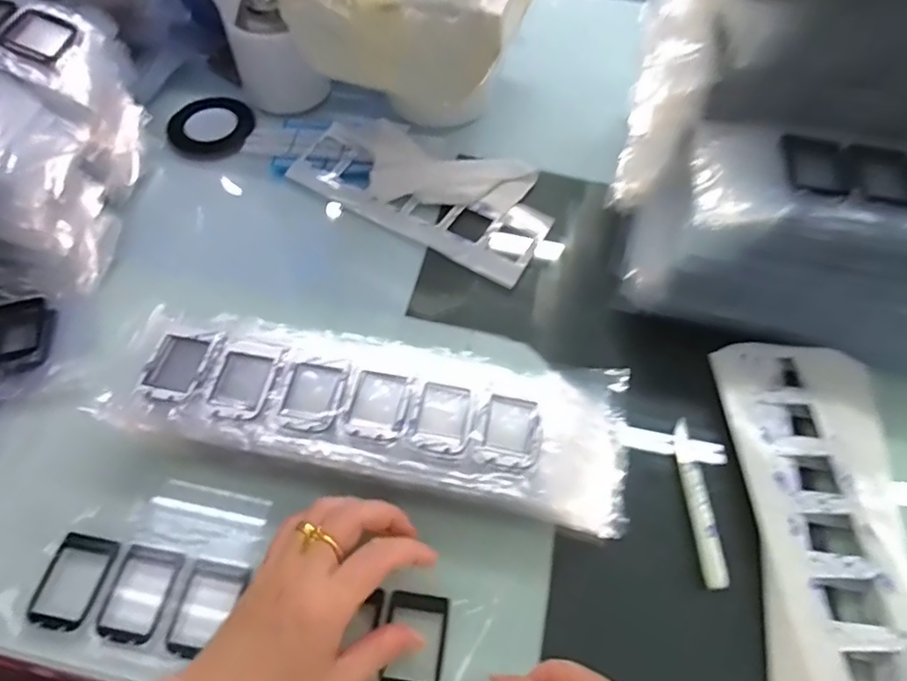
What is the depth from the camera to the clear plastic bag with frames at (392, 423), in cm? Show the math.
Edge pixels: (132, 345), (628, 459)
Real span parallel to the image plane: about 32.6 cm
Span in the image = sqrt((628 - 132)^2 + (459 - 345)^2) = 509 px
Focal length: about 560 px
Distance from the camera = focal length * real span / span in the image = 560 * 32.6 / 509 = 35.9 cm
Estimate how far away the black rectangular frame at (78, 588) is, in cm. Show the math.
Edge pixels: (94, 537), (49, 628)
Real span parallel to the image plane: about 5.9 cm
Span in the image = sqrt((94 - 49)^2 + (628 - 537)^2) = 102 px
Distance from the camera = focal length * real span / span in the image = 560 * 5.9 / 102 = 32.4 cm
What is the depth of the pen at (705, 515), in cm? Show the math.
Edge pixels: (684, 418), (722, 589)
Real span parallel to the image plane: about 11.4 cm
Span in the image = sqrt((722 - 684)^2 + (589 - 418)^2) = 175 px
Distance from the camera = focal length * real span / span in the image = 560 * 11.4 / 175 = 36.5 cm
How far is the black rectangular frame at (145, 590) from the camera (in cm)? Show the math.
Edge pixels: (156, 550), (117, 642)
Real span parallel to the image plane: about 5.8 cm
Span in the image = sqrt((156 - 117)^2 + (642 - 550)^2) = 100 px
Distance from the camera = focal length * real span / span in the image = 560 * 5.8 / 100 = 32.5 cm
